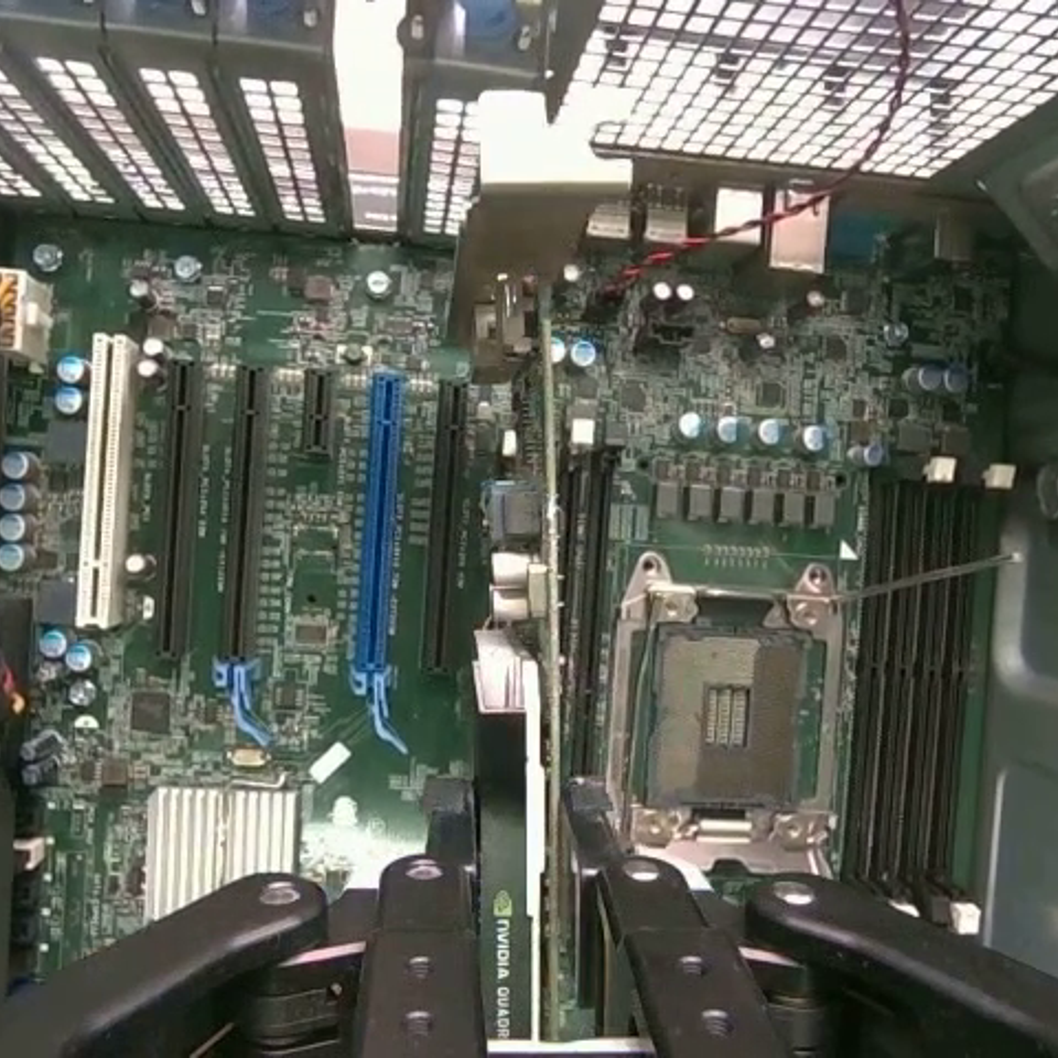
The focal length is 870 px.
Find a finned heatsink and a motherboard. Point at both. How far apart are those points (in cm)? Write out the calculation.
Finned heatsink: pixel (225, 847), depth ≈ 26.4 cm
Motherboard: pixel (320, 783), depth ≈ 27.0 cm
Offset in the image plane ≈ 3.4 cm
Depth offset = 27.0 - 26.4 = 0.6 cm
Straight-line distance = √(offset in the image plane² + depth offset²) = √(3.4² + 0.6²) = 3.5 cm
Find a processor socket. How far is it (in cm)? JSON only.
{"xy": [717, 708], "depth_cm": 28.1}
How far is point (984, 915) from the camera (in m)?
0.28
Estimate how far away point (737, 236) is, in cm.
25.0
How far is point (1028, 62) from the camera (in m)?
0.18
